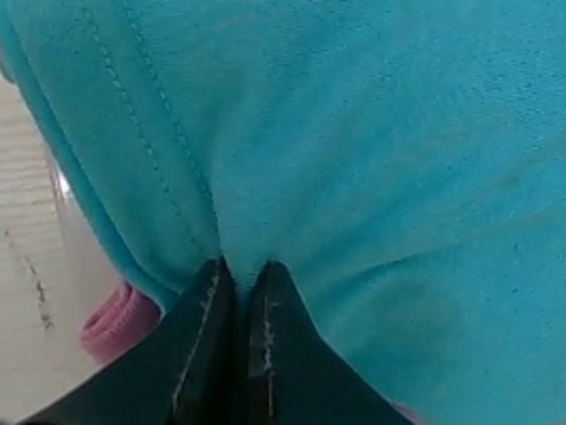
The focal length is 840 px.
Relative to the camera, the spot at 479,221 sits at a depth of 15cm.
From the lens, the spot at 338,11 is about 14cm away.
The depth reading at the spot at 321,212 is 14cm.
